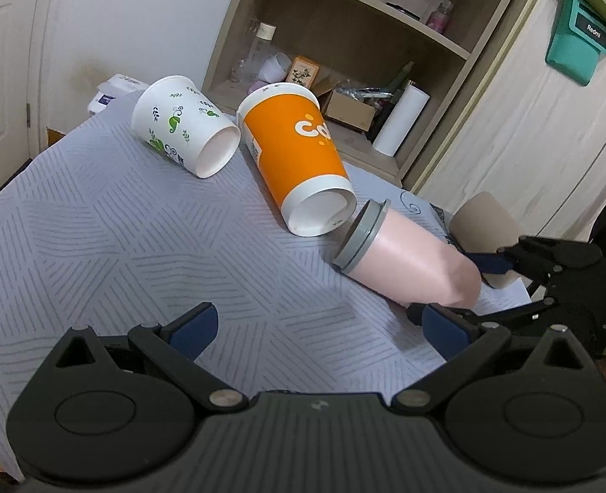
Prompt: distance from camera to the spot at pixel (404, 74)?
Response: Roughly 0.775 meters.

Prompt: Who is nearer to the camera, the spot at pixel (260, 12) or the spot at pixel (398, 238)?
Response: The spot at pixel (398, 238).

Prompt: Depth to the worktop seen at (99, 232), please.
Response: Roughly 0.193 meters.

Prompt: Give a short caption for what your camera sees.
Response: Cups lying on a cloth-covered table

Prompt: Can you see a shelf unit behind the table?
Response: Yes, there is a shelf unit behind the table.

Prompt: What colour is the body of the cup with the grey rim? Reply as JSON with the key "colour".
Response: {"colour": "pink"}

